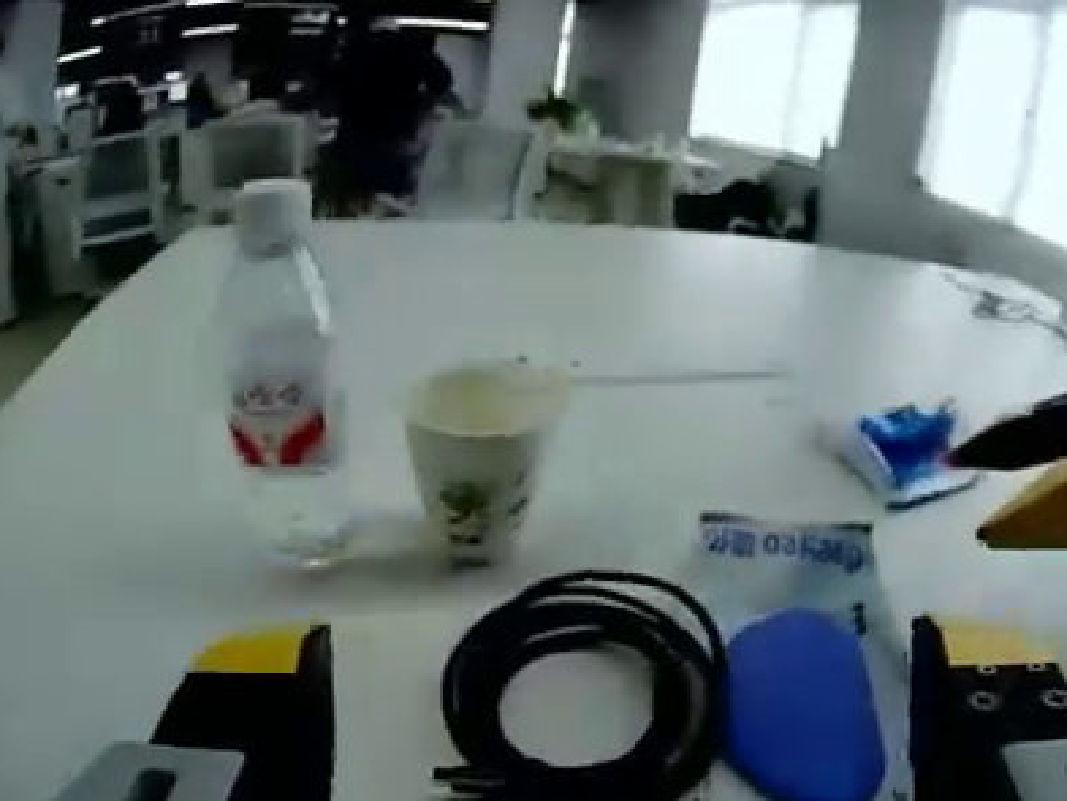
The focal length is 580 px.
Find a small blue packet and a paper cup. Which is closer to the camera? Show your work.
Small blue packet: at (908, 446), depth ≈ 39.8 cm
Paper cup: at (481, 454), depth ≈ 23.5 cm
Compare the depths: 23.5 < 39.8
Answer: paper cup
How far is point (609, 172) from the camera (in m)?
3.716
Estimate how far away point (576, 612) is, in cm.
23.7
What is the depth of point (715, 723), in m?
0.190
